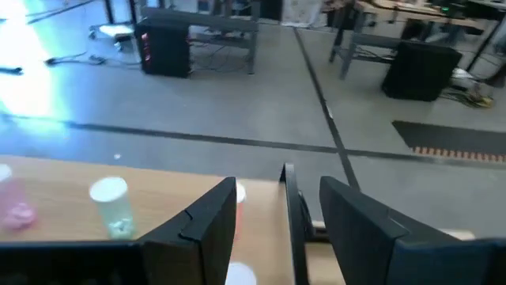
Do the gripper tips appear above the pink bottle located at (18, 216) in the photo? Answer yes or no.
yes
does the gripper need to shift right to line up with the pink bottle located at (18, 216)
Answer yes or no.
no
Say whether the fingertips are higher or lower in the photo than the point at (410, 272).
higher
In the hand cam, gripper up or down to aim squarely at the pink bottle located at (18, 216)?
down
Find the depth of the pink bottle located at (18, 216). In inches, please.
9
